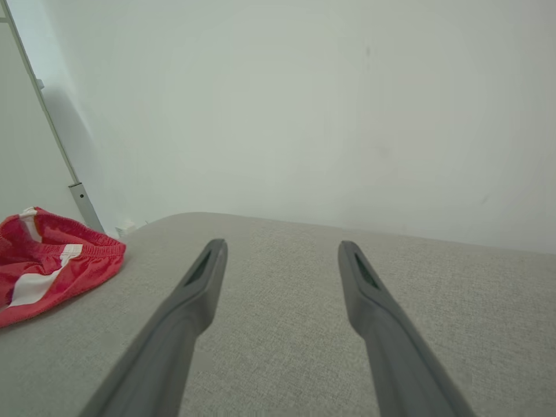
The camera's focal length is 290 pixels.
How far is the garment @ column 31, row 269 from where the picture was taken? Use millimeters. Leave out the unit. 341
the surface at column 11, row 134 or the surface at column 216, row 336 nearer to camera surface at column 216, row 336
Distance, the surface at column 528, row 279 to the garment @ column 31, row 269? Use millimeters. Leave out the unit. 533
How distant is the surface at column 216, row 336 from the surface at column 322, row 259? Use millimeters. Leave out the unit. 142
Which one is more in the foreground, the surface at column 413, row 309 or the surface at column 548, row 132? surface at column 413, row 309
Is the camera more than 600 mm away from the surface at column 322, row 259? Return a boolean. False
